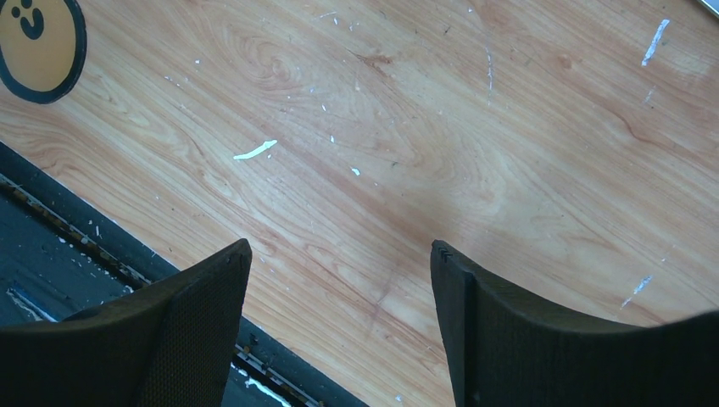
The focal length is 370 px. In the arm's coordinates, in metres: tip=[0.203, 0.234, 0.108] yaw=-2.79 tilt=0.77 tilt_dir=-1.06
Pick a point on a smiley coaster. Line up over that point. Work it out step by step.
Smiley coaster: pixel (43, 34)
Going straight down, the gripper lands at: (369, 215)
Gap right in the picture ~ -0.241 m
Gap up in the picture ~ 0.130 m
Picture right, in the arm's axes = (cos(yaw), sin(yaw)) = (cos(-2.79), sin(-2.79)) = (-0.939, -0.344)
Picture up, in the arm's axes = (-sin(yaw), cos(yaw)) = (0.344, -0.939)
Move = gap right * picture right + gap up * picture up = -0.241 * (-0.939, -0.344) + 0.130 * (0.344, -0.939) = (0.271, -0.039) m
Target = tip + move = (0.203, 0.234) + (0.271, -0.039) = (0.474, 0.195) m
Length of the move = sqrt(0.271**2 + (-0.039)**2) = 0.274 m
Lined up already (within 0.02 m)? 0.274 >= 0.02, so no
